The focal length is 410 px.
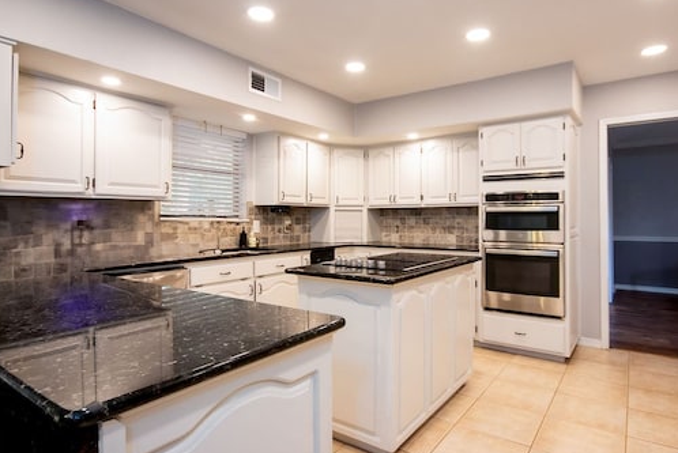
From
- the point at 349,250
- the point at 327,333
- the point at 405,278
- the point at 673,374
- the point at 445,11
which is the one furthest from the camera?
the point at 349,250

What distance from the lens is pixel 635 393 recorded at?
2772mm

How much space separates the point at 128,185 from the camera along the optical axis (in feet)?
9.68

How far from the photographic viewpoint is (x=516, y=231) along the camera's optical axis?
3607 mm

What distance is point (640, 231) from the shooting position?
20.9ft

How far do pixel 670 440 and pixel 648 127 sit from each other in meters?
4.97

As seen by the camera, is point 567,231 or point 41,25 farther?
point 567,231

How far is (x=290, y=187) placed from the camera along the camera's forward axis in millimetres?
4320

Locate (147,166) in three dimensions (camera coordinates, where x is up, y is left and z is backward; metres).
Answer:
(0.45, 1.40, -3.05)

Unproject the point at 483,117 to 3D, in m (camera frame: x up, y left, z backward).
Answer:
(1.01, -1.34, -3.64)

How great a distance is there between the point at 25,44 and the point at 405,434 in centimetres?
282

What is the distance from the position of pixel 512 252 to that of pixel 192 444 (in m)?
3.32

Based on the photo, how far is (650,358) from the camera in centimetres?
344

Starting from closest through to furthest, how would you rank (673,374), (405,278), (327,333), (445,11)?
(327,333), (405,278), (445,11), (673,374)

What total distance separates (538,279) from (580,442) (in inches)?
60.2

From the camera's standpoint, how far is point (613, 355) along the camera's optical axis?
3.54 metres

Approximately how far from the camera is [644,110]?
353 cm

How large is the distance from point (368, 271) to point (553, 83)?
93.1 inches

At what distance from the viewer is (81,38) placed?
2299 millimetres

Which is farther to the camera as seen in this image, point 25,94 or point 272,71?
point 272,71

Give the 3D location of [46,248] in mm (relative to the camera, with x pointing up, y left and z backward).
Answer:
(-139, 1942, -2824)

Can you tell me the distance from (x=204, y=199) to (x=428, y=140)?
7.96 feet

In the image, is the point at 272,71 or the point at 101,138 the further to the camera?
the point at 272,71
